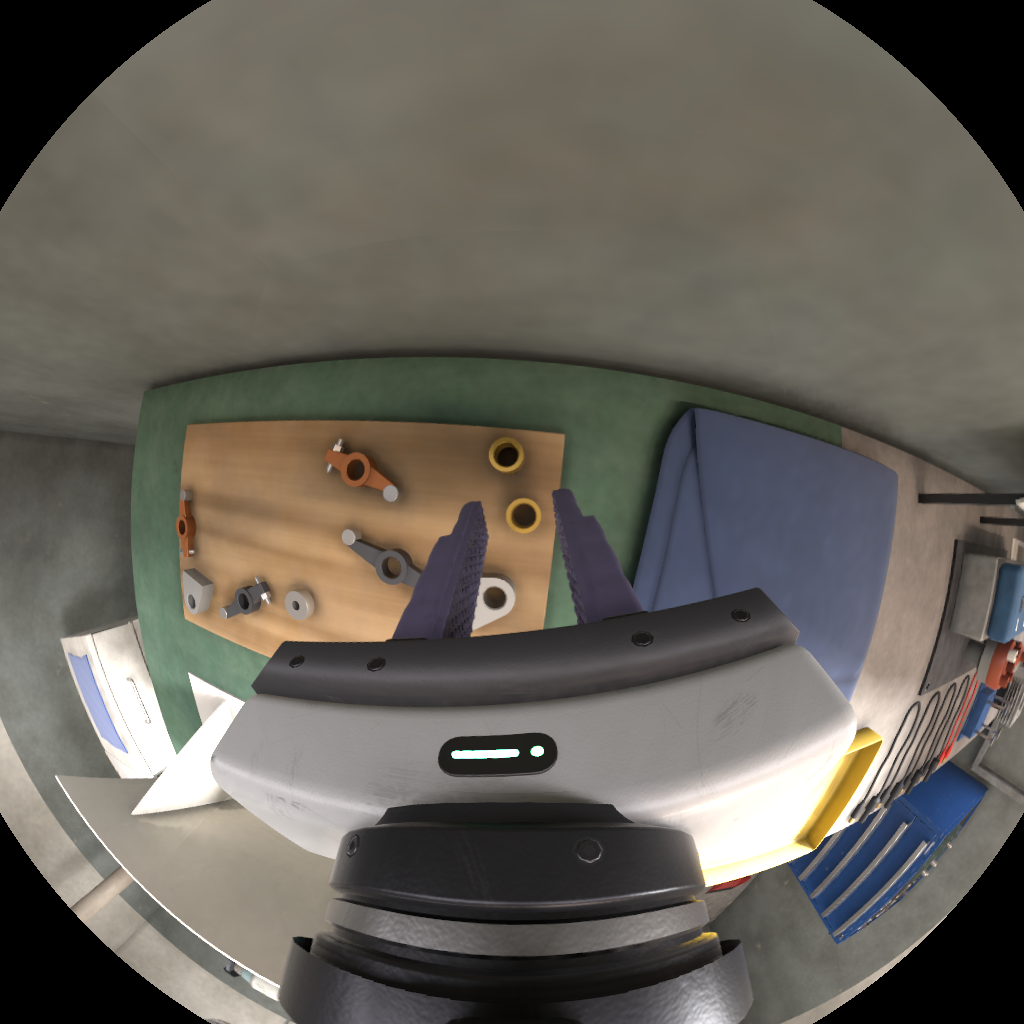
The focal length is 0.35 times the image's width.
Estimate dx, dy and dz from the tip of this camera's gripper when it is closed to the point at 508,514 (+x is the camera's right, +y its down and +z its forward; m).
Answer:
(-0.007, 0.000, 0.038)

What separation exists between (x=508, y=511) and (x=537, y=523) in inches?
0.85

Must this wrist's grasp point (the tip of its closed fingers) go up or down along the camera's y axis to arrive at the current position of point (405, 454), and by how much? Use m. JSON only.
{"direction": "up", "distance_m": 0.047}

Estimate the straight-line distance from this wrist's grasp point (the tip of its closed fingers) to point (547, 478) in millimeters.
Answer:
67

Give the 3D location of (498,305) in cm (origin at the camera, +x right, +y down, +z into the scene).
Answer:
(-0.9, -13.0, 20.0)

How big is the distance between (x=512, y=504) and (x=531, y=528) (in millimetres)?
21

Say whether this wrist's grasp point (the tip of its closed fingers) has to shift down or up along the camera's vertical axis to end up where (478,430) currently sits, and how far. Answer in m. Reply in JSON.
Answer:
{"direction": "up", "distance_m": 0.064}

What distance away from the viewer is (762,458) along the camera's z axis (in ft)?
0.755

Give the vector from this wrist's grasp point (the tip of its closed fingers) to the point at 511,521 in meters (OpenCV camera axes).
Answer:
(-0.005, 0.005, 0.038)

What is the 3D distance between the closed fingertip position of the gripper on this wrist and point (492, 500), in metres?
0.064

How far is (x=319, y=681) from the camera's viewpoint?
0.221 ft

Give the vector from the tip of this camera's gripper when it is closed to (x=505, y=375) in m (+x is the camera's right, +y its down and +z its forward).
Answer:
(-0.010, -0.111, 0.066)

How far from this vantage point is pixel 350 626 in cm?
28.1

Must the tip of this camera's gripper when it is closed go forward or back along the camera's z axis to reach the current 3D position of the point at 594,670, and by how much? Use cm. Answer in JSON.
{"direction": "back", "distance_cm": 14.6}

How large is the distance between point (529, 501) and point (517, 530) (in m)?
0.022

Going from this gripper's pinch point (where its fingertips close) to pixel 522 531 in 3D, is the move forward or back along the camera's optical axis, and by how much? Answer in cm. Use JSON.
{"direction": "forward", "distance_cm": 3.7}

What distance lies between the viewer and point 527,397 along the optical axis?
27.3 centimetres

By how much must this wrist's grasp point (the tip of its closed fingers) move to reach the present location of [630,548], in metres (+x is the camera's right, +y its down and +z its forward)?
(0.089, 0.027, 0.063)

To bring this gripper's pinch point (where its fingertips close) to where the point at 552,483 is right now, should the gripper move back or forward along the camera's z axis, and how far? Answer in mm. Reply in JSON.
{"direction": "forward", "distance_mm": 57}

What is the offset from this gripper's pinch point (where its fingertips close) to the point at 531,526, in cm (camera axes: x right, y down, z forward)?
(0.9, 0.9, 3.7)
